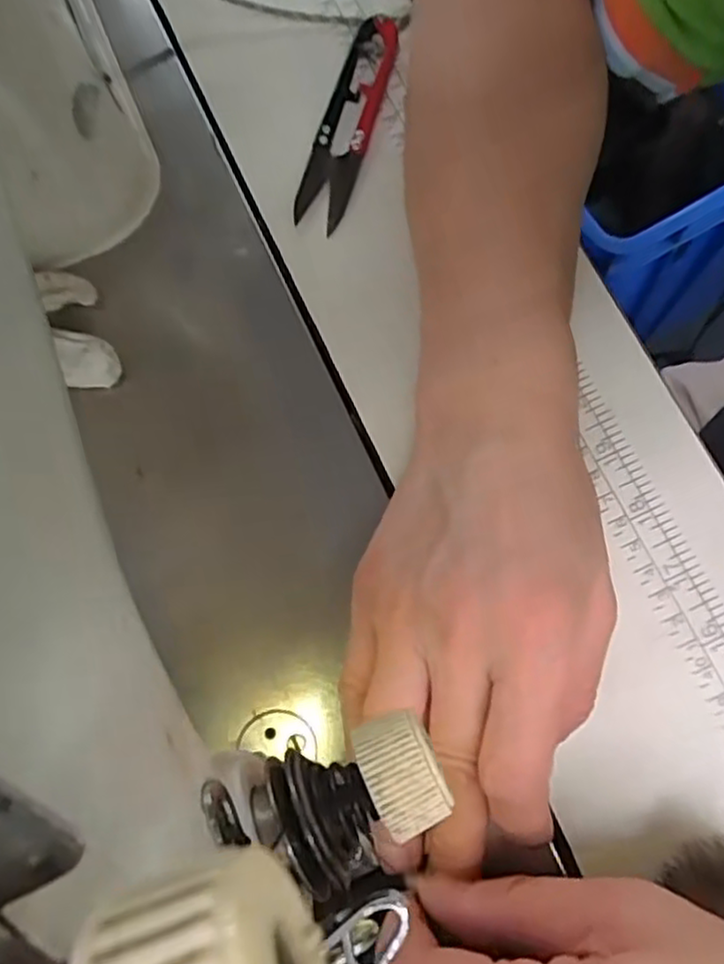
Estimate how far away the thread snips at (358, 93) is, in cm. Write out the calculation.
Opposite edges: (374, 16), (298, 225)
Real span ~ 9.8 cm
Span in pixels = sqrt((374 - 298)**2 + (225 - 16)**2) = 222 px
Focal length ~ 700 px
Depth = focal length * real span / span in pixels = 700 * 9.8 / 222 = 30.9 cm
